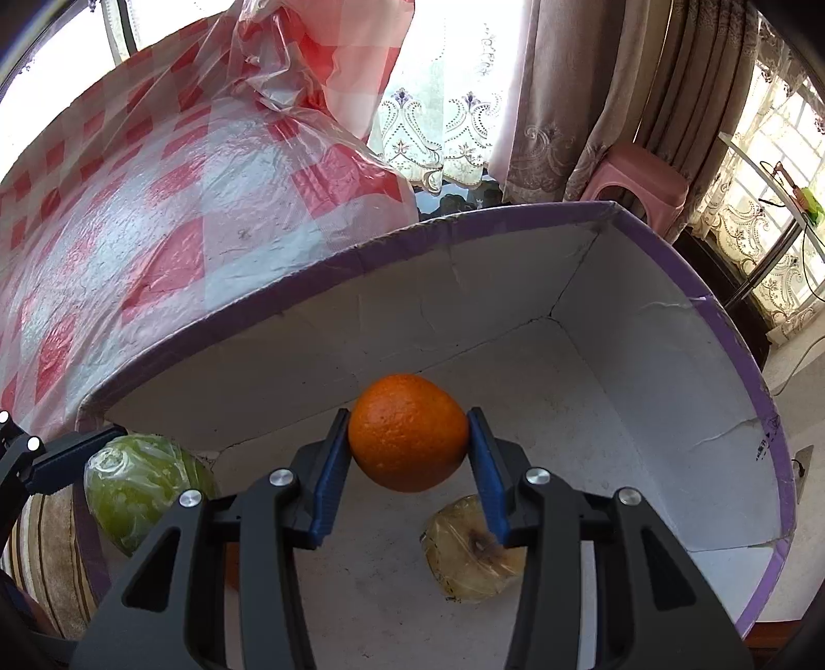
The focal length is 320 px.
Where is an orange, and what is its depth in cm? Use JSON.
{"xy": [408, 429], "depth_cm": 9.6}
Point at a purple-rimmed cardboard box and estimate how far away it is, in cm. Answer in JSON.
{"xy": [594, 350], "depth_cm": 20.8}
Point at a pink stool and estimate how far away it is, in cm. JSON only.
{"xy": [628, 166], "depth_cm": 63.7}
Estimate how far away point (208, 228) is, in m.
0.138
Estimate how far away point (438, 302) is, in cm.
16.5
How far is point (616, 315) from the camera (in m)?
0.179
